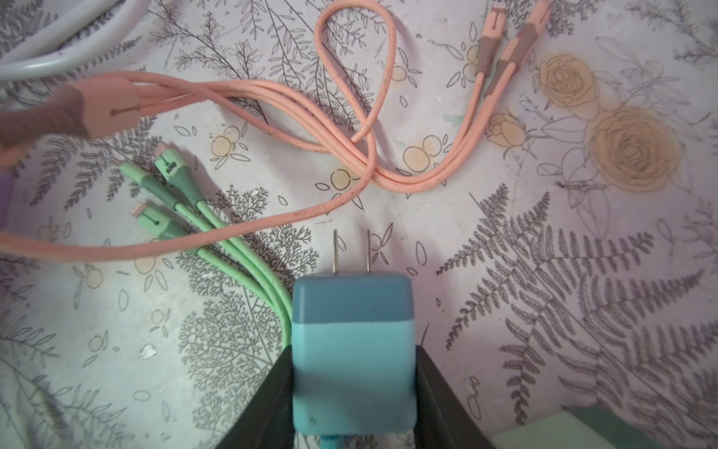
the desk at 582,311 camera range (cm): 10.5
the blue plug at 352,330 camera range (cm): 8.1
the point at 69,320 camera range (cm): 11.2
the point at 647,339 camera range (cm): 10.3
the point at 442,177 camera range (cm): 10.8
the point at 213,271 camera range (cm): 11.4
